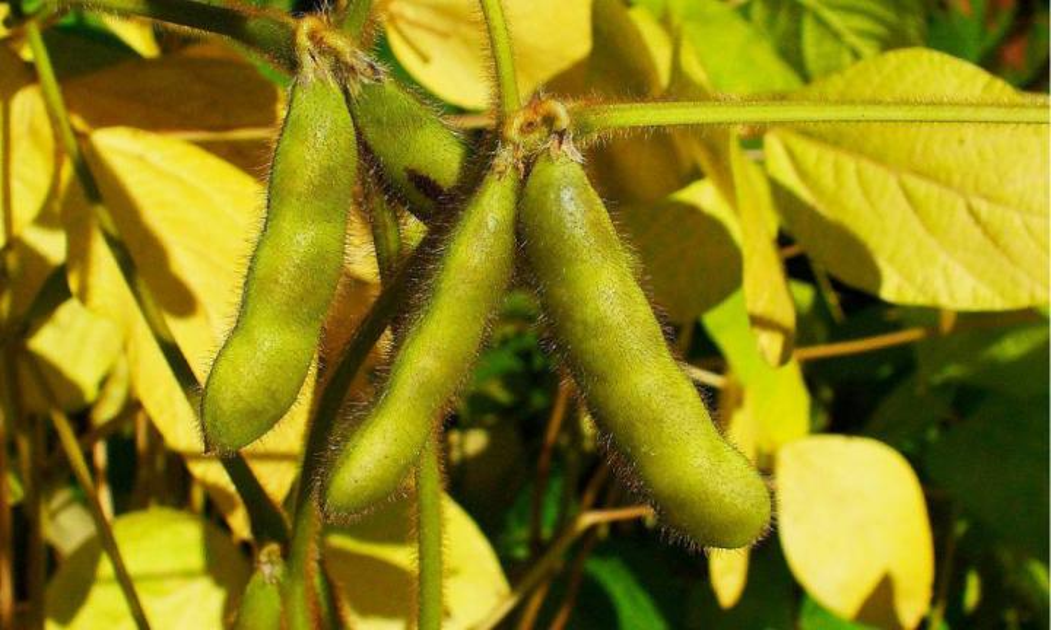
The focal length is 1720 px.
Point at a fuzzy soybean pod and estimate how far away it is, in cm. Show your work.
Location: (631, 363)
Opposite edges: (532, 171), (733, 547)
Size in the image = √((733 − 532)² + (547 − 171)²) = 426 px
Real size ≈ 4.8 cm
Depth = focal length × real size / size in the image = 1720 × 4.8 / 426 = 19.4 cm
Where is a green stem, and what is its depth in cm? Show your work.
Location: (136, 283)
Opposite edges: (27, 25), (267, 537)
Size in the image = √((267 − 27)² + (537 − 25)²) = 565 px
Real size ≈ 8.0 cm
Depth = focal length × real size / size in the image = 1720 × 8.0 / 565 = 24.4 cm
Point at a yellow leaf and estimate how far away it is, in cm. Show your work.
Location: (186, 280)
Opposite edges: (133, 131), (244, 534)
Size in the image = √((244 − 133)² + (534 − 131)²) = 418 px
Real size ≈ 6.3 cm
Depth = focal length × real size / size in the image = 1720 × 6.3 / 418 = 25.9 cm
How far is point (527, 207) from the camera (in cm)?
18.9
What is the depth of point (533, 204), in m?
0.188
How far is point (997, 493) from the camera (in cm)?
32.3
